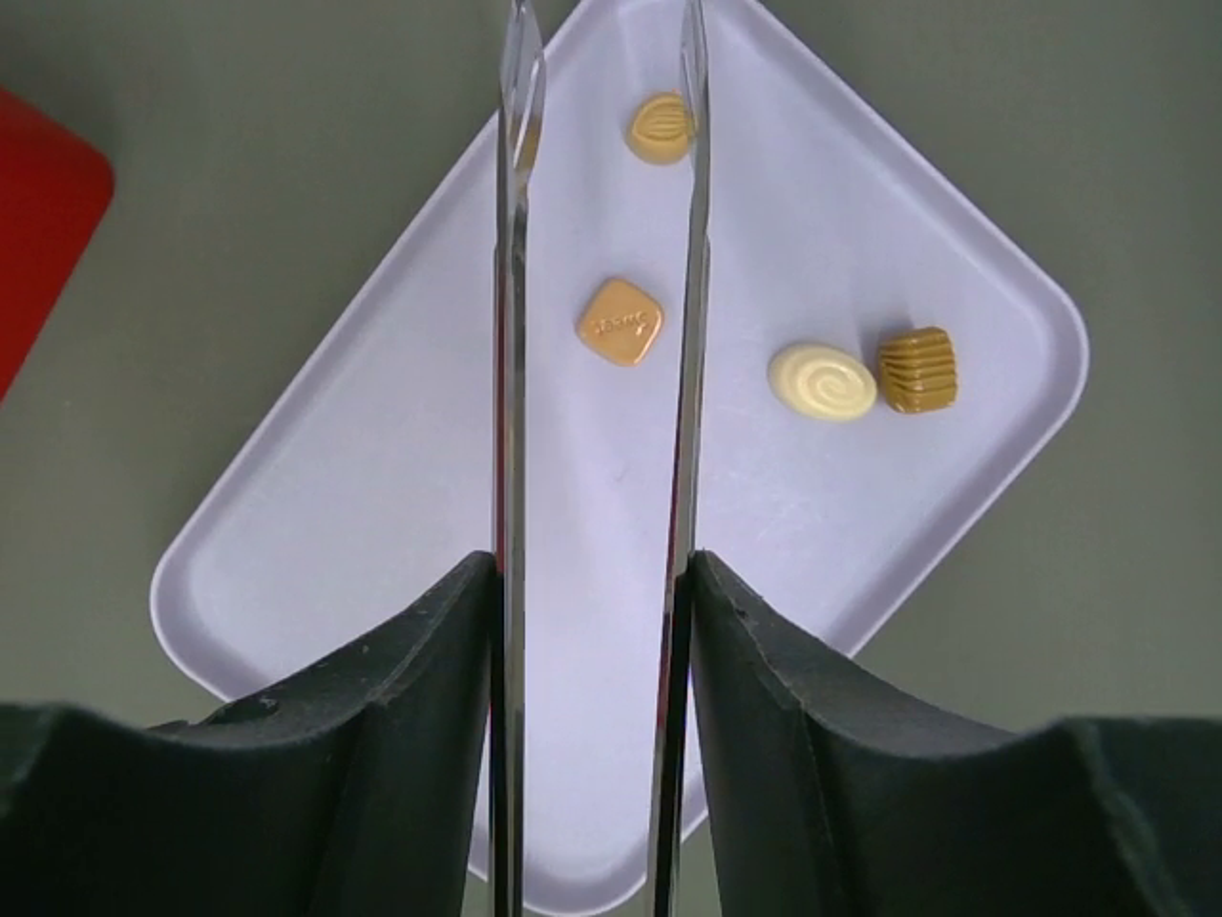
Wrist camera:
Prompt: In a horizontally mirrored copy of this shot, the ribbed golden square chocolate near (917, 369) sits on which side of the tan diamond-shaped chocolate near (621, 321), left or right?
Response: left

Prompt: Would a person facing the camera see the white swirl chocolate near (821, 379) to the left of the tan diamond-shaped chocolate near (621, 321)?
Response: yes

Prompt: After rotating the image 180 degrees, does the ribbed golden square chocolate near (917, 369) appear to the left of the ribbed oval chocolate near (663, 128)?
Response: yes

